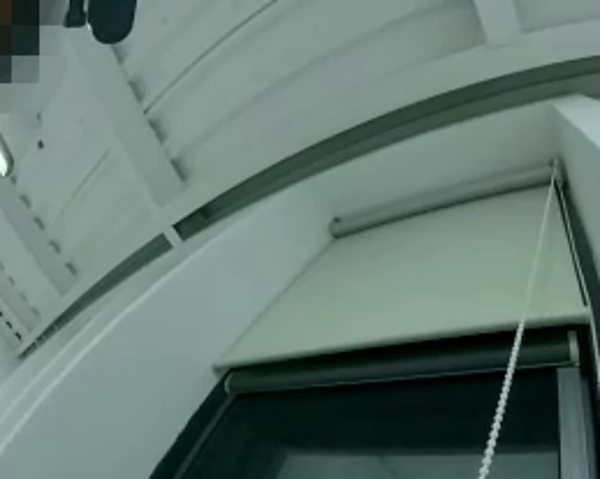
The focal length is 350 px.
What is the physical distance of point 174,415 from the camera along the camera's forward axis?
0.72m

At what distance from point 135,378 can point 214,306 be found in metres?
0.26

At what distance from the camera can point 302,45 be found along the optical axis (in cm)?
146.4

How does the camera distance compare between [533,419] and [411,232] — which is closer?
[533,419]

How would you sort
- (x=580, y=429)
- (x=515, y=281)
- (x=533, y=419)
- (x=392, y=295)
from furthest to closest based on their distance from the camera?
(x=392, y=295)
(x=515, y=281)
(x=533, y=419)
(x=580, y=429)

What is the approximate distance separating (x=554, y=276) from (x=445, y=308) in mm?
194

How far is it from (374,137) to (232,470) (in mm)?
1258

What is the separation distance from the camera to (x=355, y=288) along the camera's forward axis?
2.651 ft

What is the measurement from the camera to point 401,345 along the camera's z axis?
54.5 cm

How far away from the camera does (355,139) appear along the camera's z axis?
4.865 ft

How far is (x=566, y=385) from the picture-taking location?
1.051 feet

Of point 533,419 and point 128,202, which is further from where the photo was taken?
point 128,202

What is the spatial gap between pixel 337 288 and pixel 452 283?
1.071 ft

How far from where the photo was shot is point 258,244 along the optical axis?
1.06m

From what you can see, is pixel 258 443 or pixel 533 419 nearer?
pixel 533 419

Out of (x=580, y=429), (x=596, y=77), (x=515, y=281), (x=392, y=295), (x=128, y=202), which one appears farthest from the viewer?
(x=128, y=202)

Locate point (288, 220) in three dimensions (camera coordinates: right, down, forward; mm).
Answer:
(-36, -58, 1172)

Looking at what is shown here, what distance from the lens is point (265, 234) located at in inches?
42.77

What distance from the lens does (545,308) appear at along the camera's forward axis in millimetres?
408

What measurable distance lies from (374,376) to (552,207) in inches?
23.55

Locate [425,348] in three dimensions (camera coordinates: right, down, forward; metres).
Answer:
(0.191, 0.168, 0.512)

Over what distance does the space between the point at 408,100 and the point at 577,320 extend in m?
0.98

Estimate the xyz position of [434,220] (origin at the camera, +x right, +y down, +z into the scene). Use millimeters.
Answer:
(374, -66, 981)
